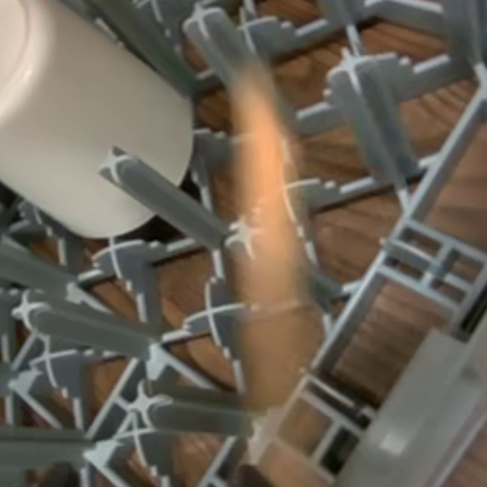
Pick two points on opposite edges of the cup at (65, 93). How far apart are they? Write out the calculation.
True span ≈ 5.9 cm
Edge pixels: (1, 179), (107, 38)
Apparent span = sqrt((107 - 1)^2 + (179 - 38)^2) = 176 px
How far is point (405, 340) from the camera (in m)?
0.221
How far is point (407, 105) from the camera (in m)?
0.246
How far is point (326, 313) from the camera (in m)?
0.235
